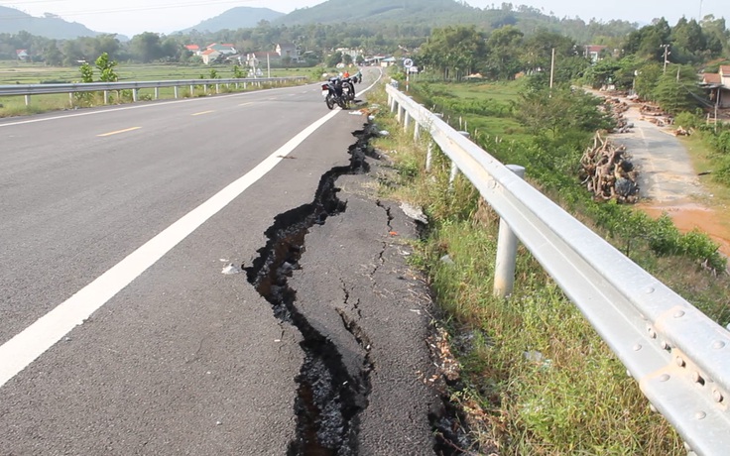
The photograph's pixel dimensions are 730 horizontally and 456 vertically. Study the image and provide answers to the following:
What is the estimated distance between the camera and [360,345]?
3188 mm

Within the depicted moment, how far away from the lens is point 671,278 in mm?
6004

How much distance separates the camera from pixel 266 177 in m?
7.20

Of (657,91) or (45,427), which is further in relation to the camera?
(657,91)

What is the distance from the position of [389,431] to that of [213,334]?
113cm

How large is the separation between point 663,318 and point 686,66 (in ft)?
257

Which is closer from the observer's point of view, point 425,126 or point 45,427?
point 45,427

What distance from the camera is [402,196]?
254 inches

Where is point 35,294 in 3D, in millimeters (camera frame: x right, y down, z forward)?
(-1845, 375, 3531)

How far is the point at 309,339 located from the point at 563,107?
1859 inches

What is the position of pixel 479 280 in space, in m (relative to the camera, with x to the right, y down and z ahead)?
(0.75, 0.34, 4.14)

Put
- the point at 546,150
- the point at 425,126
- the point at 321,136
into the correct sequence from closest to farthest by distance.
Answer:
the point at 425,126
the point at 321,136
the point at 546,150

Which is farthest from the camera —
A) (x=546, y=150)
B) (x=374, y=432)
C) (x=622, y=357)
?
(x=546, y=150)

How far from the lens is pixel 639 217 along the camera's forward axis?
17.8m

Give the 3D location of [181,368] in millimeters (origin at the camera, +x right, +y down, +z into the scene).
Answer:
(-819, 625, 2809)

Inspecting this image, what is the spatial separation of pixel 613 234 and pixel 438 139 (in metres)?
2.68

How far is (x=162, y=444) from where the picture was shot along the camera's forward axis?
7.44 ft

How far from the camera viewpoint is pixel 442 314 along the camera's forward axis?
372 cm

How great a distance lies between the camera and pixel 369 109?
18531 millimetres

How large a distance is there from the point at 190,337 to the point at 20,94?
1638 cm

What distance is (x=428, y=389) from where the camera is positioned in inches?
110

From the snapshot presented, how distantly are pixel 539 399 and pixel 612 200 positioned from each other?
23392 mm

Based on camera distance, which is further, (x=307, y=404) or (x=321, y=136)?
(x=321, y=136)
